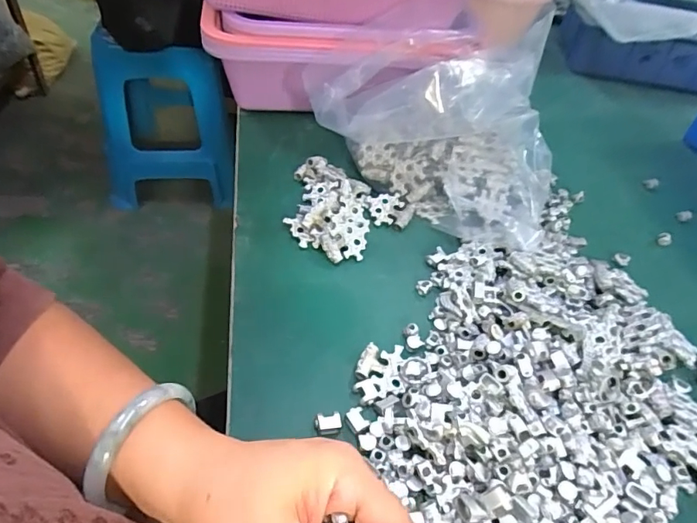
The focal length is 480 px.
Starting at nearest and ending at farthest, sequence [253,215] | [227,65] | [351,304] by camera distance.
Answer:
1. [351,304]
2. [253,215]
3. [227,65]

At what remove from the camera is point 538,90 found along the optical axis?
67.8 cm

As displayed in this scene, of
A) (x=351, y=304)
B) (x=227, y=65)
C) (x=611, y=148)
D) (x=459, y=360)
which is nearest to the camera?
(x=459, y=360)

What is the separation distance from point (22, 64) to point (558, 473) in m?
1.91

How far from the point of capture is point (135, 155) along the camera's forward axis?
4.318ft

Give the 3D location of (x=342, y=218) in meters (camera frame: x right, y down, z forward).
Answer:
(-0.006, -0.037, 0.417)

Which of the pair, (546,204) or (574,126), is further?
(574,126)

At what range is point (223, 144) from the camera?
1.46 m

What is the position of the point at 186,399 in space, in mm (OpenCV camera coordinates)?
(-88, 74, 258)

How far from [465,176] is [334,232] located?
136mm

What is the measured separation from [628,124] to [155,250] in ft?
3.74

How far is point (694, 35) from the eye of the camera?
25.20 inches

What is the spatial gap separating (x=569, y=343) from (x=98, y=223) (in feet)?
4.40

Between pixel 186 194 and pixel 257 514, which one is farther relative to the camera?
pixel 186 194

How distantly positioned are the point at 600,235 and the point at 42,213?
1430 mm

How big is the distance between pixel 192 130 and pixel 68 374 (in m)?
1.44

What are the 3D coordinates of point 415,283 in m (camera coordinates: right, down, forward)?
(0.054, 0.018, 0.398)

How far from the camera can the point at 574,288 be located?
398 mm

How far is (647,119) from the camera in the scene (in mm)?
644

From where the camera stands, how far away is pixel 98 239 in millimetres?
1350

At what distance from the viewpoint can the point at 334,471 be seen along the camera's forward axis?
20.3cm

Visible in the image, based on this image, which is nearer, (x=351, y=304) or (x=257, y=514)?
(x=257, y=514)

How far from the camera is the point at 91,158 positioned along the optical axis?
1.45 metres
